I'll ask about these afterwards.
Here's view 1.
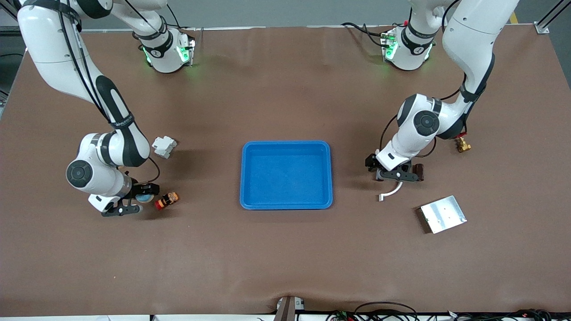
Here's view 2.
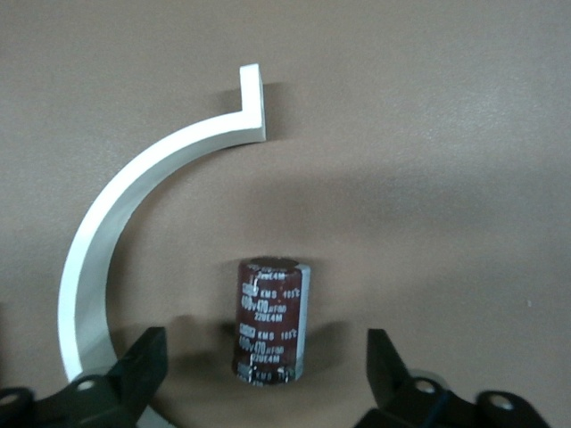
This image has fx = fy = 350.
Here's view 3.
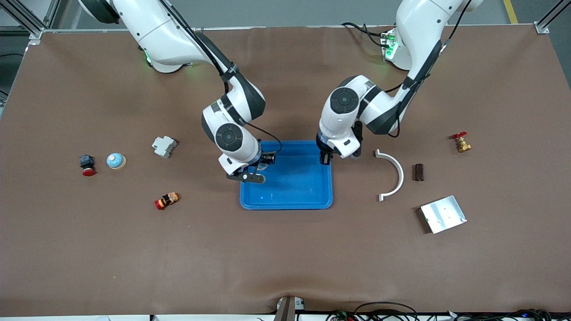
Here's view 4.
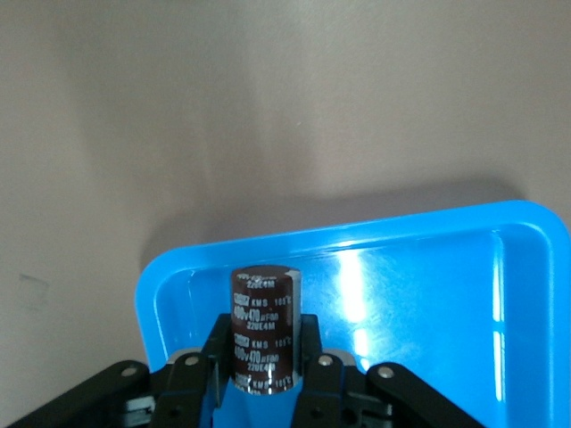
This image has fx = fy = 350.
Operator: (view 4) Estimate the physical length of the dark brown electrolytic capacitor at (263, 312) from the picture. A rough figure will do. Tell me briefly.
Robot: close to 5 cm
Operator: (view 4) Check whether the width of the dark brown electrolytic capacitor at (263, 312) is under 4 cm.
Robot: Yes.
